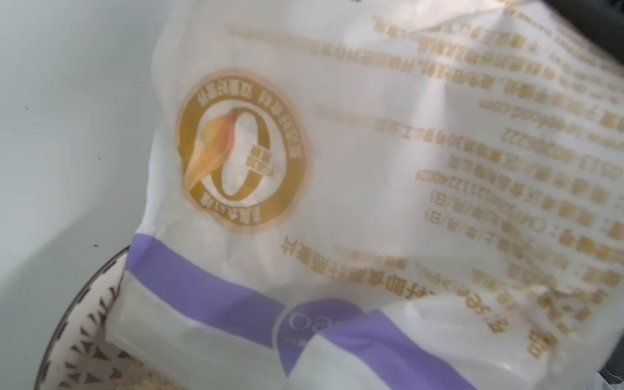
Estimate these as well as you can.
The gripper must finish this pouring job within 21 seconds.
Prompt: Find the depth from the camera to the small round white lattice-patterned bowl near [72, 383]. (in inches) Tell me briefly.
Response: It's 4.7 inches away.

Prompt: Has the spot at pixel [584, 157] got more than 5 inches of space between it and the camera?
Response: no

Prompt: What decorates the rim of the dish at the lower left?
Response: The pale rim has a dark brown repeating geometric pattern.

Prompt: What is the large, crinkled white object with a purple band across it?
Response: A plastic food package

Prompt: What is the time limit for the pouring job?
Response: The time limit is 21 seconds.

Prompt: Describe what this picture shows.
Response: A white food package with gold upside-down printing, a round gold emblem and a purple band is held over a patterned dish on a pale surface.

